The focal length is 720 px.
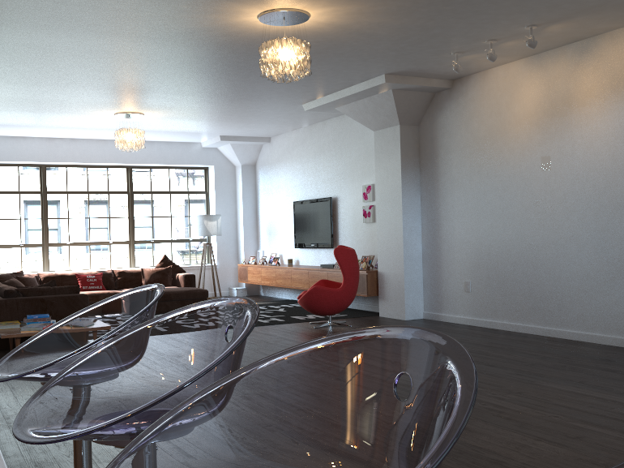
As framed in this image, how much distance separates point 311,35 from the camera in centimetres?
666

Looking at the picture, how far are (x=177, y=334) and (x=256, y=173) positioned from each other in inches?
492

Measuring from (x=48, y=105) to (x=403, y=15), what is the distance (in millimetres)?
5525

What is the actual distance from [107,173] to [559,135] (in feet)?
28.4

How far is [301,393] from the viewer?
3.54ft

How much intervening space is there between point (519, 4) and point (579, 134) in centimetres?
183

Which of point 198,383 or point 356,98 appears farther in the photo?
point 356,98

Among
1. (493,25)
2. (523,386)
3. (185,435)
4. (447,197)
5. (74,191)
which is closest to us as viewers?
(185,435)

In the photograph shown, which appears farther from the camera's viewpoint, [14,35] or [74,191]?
[74,191]

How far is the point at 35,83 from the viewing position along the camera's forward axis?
27.0 ft

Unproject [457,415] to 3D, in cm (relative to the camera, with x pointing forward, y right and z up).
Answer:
(73, 15, -18)

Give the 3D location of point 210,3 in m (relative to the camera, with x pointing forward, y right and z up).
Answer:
(5.66, -0.80, 1.81)

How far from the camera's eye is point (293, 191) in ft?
41.6

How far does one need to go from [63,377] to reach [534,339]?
260 inches

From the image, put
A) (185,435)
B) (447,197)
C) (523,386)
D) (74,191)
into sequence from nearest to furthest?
(185,435) → (523,386) → (447,197) → (74,191)

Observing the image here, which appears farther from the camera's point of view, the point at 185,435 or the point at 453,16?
the point at 453,16

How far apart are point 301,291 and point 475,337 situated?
16.9 feet

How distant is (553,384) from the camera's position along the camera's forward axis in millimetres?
5315

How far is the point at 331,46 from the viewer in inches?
279

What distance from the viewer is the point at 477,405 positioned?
4.71m

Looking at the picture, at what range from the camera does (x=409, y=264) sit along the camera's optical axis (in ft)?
30.9

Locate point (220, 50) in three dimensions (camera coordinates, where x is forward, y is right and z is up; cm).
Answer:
(709, -90, 181)

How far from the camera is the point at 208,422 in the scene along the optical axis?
1070mm
